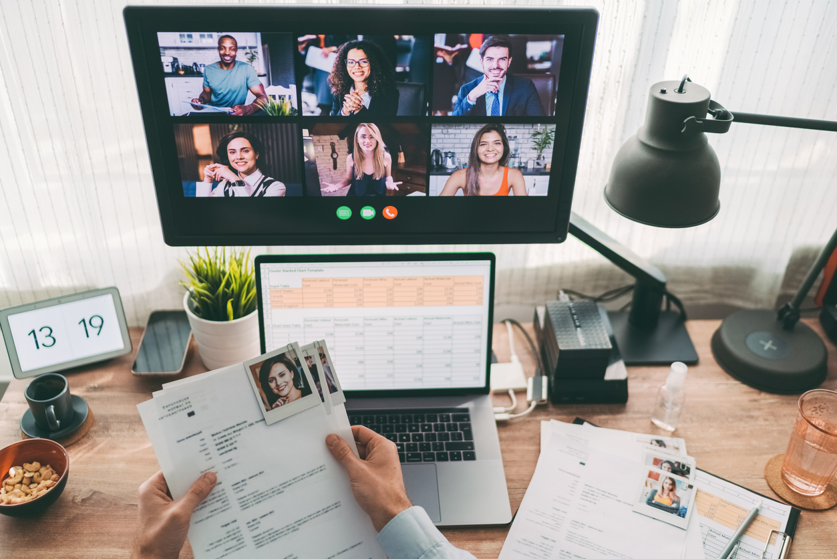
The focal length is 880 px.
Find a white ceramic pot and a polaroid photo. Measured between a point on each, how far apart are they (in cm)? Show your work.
White ceramic pot: at (224, 338), depth ~ 130.8 cm
Polaroid photo: at (282, 383), depth ~ 106.0 cm
Gap across the image ~ 12.9 cm
Depth gap = 130.8 - 106.0 = 24.8 cm
Distance = sqrt(gap across the image**2 + depth gap**2) = sqrt(12.9**2 + 24.8**2) = 28.0 cm
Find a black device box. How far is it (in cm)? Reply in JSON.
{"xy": [584, 386], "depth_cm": 130.7}
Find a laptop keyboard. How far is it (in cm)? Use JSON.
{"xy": [423, 432], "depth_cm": 124.4}
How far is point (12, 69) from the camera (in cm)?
124.6
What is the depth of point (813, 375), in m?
1.335
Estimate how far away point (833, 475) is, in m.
1.185
